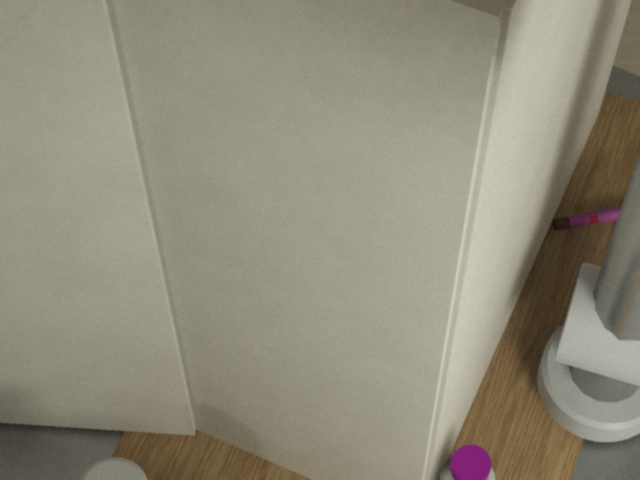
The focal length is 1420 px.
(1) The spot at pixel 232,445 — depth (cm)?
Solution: It's 118.5 cm away.
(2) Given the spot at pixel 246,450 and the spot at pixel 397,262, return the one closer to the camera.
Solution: That's the spot at pixel 397,262.
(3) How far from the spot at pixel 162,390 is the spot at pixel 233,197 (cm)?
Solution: The distance is about 32.9 cm.
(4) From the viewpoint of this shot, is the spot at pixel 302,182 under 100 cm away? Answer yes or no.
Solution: Yes.
